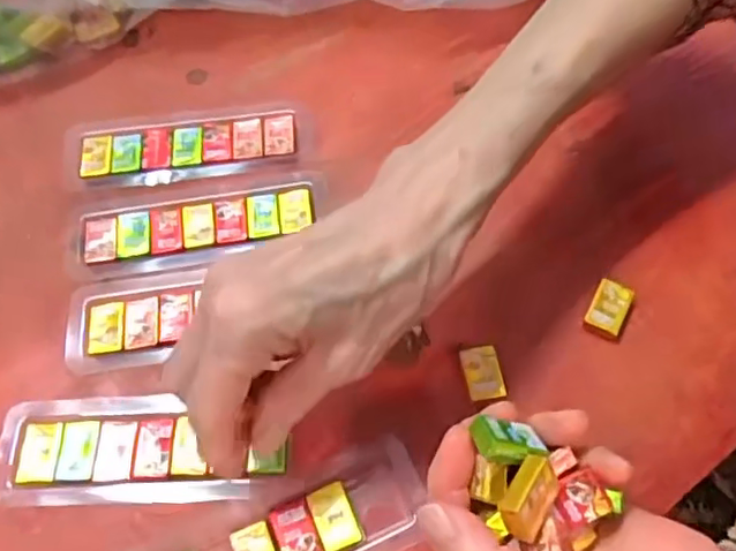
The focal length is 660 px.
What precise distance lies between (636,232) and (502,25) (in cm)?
16.9

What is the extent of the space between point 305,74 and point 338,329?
0.22m

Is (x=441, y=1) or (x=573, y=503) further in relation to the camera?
(x=441, y=1)

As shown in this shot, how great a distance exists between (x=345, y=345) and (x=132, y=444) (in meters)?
0.13

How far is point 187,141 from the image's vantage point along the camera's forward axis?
0.37 meters

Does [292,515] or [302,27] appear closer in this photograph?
[292,515]

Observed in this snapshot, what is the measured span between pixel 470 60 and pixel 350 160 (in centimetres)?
10.6

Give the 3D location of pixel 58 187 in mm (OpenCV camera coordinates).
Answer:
(-170, -48, 360)

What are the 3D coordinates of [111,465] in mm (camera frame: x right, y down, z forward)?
(-114, 84, 292)

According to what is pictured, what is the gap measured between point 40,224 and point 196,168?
0.288 ft

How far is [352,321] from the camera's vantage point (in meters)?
0.22

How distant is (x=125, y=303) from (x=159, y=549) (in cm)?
11.8

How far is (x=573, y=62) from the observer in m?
0.25

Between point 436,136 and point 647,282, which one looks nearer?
point 436,136

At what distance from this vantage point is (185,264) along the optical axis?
33.4 cm

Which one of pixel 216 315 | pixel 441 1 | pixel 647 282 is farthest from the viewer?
pixel 441 1

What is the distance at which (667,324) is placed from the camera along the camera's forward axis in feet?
1.05

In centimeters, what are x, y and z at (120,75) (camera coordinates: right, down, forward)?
(-15.1, -12.2, 40.0)

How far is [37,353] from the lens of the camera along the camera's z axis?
0.32 metres

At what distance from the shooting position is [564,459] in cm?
24.7

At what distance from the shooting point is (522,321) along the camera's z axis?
1.059ft

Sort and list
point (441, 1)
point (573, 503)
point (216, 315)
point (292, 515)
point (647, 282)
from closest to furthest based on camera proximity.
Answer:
point (216, 315), point (573, 503), point (292, 515), point (647, 282), point (441, 1)

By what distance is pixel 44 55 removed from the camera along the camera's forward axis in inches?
15.47
